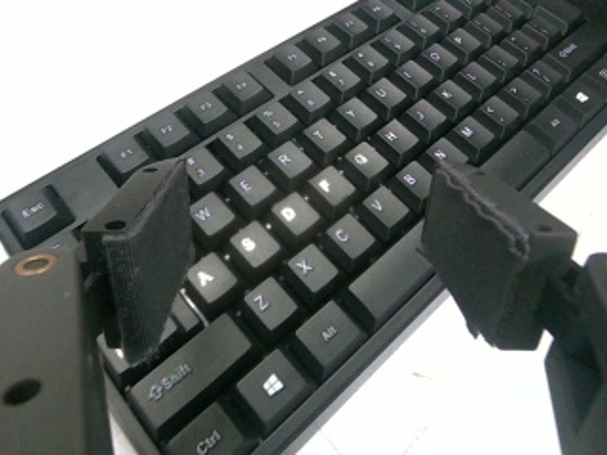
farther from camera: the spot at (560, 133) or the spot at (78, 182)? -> the spot at (560, 133)
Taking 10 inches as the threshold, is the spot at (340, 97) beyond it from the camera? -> no
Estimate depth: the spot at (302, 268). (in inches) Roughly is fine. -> 5 inches
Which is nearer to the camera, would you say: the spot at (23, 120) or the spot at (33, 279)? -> the spot at (33, 279)
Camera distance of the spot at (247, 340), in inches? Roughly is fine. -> 5 inches
